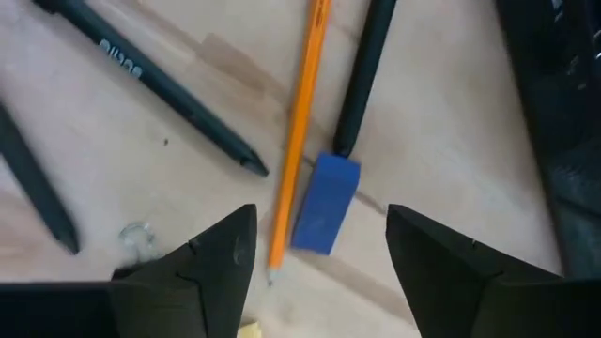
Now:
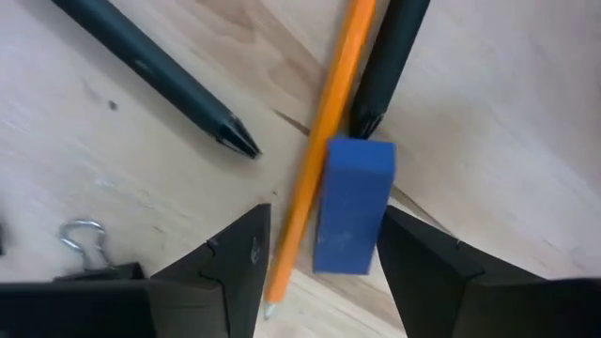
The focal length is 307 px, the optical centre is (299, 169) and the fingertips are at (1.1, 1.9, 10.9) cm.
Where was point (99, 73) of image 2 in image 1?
[157, 121]
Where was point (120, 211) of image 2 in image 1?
[164, 217]
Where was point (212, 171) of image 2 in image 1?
[235, 186]
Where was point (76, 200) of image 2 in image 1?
[132, 210]
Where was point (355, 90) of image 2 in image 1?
[335, 126]
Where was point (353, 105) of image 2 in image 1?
[335, 136]
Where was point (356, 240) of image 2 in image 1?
[327, 225]
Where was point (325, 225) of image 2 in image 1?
[305, 214]
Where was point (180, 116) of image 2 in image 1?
[213, 149]
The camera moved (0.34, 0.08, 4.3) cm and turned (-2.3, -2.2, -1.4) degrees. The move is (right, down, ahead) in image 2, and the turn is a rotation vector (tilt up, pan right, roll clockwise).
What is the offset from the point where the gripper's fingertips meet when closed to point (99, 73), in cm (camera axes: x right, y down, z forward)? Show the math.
In image 1: (157, 121)
Lens distortion: small
With the camera's turn undone = (157, 121) rotated by (2.3, 2.2, 1.4) degrees = (171, 106)
Disparity in x = 171 − 99 = 72 px
Pixels from centre = 171 − 299 = -128 px
Depth = (focal length × move right − pixels from centre × move ahead) / disparity = (307 × 0.34 − (-128) × 4.3) / 72 = (104.38 − (-550.4)) / 72 = 654.78 / 72 = 9.1 cm
Right of the camera = (x − centre x) × depth / focal length = (99 − 299) × 9.1 / 307 = -5.9 cm
Down from the camera = (y − centre y) × depth / focal length = (73 − 169) × 9.1 / 307 = -2.8 cm
Offset = (right, down, depth) − fingertips = (-5.9, -2.8, 9.1) − (1.1, 1.9, 10.9) = (-7.0, -4.7, -1.8) cm
Would closing now pinch that exact spot? no
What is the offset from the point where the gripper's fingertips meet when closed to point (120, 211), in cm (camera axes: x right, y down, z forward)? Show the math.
In image 1: (164, 217)
Lens distortion: small
With the camera's turn undone = (164, 217) rotated by (2.3, 2.2, 1.4) degrees = (178, 201)
Disparity in x = 178 − 120 = 58 px
Pixels from centre = 178 − 299 = -121 px
Depth = (focal length × move right − pixels from centre × move ahead) / disparity = (307 × 0.34 − (-121) × 4.3) / 58 = (104.38 − (-520.3)) / 58 = 624.68 / 58 = 10.8 cm
Right of the camera = (x − centre x) × depth / focal length = (120 − 299) × 10.8 / 307 = -6.3 cm
Down from the camera = (y − centre y) × depth / focal length = (211 − 169) × 10.8 / 307 = 1.5 cm
Offset = (right, down, depth) − fingertips = (-6.3, 1.5, 10.8) − (1.1, 1.9, 10.9) = (-7.4, -0.4, -0.1) cm
Would closing now pinch that exact spot? no
